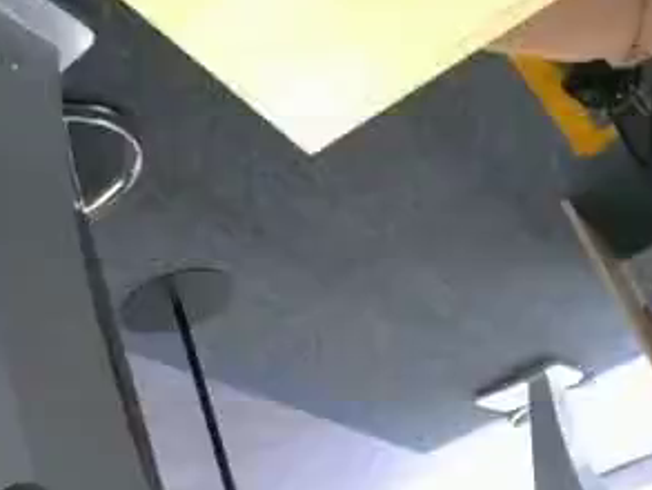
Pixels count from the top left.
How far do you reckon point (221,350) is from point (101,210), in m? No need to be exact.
~0.87 m
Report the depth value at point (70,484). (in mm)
Roughly 1079 mm.
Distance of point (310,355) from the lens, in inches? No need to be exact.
Maybe 118 in.
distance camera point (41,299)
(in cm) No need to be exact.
Its depth is about 122 cm.
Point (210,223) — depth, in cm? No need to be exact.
Roughly 218 cm from the viewpoint.
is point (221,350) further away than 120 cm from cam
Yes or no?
yes
